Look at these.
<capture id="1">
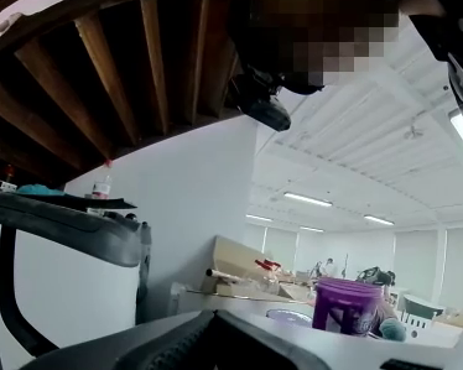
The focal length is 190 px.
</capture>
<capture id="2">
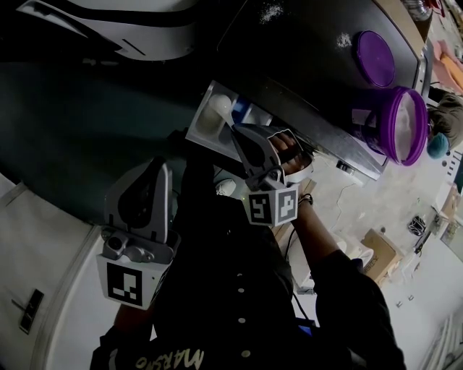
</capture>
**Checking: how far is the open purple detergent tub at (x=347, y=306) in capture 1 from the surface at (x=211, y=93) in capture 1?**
Roughly 165 cm.

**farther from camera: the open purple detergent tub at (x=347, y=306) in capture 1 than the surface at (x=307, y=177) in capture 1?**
no

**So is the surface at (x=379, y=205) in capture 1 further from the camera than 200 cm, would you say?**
yes

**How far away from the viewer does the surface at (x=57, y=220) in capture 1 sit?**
Estimated at 30 cm.

